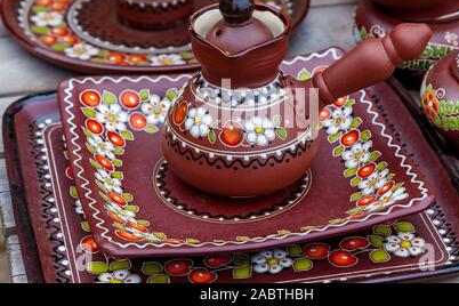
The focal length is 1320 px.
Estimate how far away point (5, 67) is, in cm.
107.9
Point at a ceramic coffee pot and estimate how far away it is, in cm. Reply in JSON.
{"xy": [259, 98], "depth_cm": 84.6}
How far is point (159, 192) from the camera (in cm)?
87.9
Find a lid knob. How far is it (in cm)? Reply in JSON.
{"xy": [236, 5], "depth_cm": 82.3}
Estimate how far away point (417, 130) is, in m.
0.946
